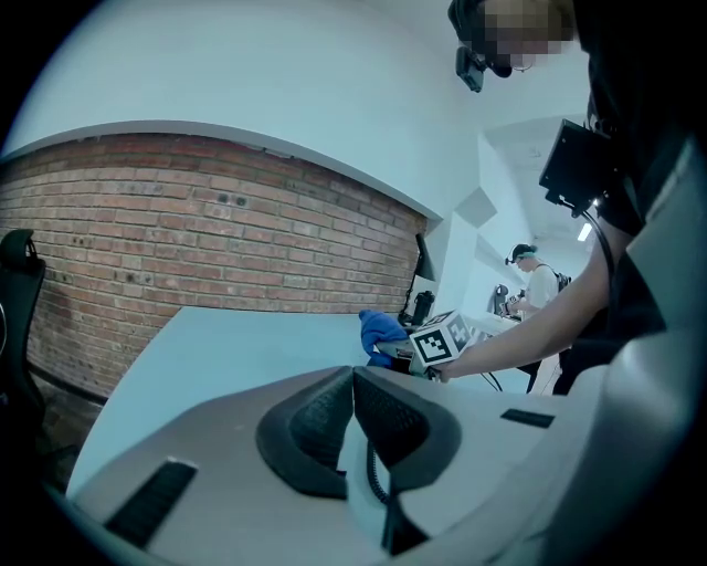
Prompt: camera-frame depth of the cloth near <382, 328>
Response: approx. 35.3 centimetres

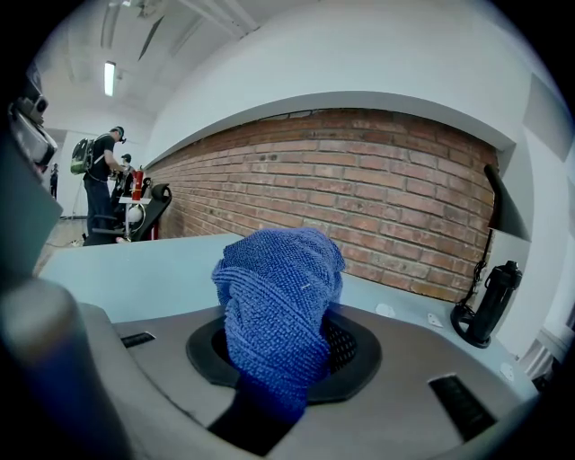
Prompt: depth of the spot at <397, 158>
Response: approx. 38.6 centimetres

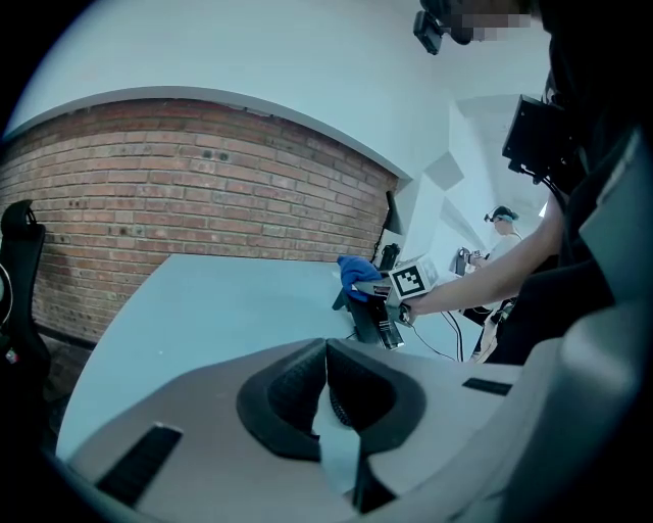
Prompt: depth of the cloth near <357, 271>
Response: approx. 37.4 centimetres

